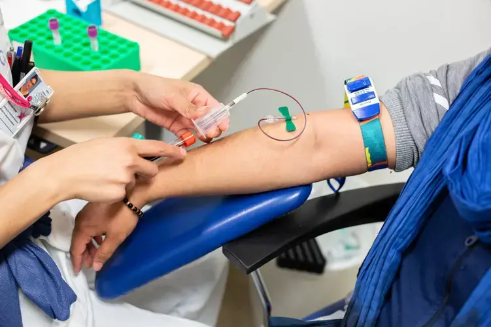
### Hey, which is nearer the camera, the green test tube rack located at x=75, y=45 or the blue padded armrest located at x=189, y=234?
the blue padded armrest

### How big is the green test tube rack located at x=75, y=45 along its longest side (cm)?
roughly 20.3 centimeters

